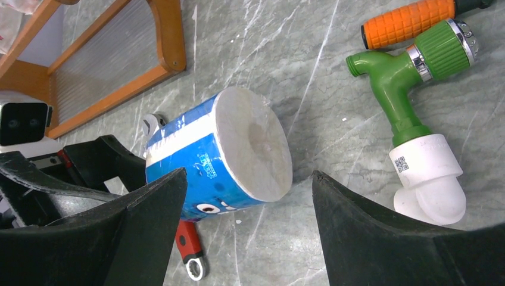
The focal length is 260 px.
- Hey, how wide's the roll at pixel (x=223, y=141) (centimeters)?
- approx. 9.3 centimeters
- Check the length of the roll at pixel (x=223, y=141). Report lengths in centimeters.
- approx. 13.5 centimeters
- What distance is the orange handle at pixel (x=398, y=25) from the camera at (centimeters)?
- approx. 20.2 centimeters
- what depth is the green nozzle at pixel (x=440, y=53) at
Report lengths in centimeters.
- approx. 17.7 centimeters
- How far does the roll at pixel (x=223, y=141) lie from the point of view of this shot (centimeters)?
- approx. 19.4 centimeters
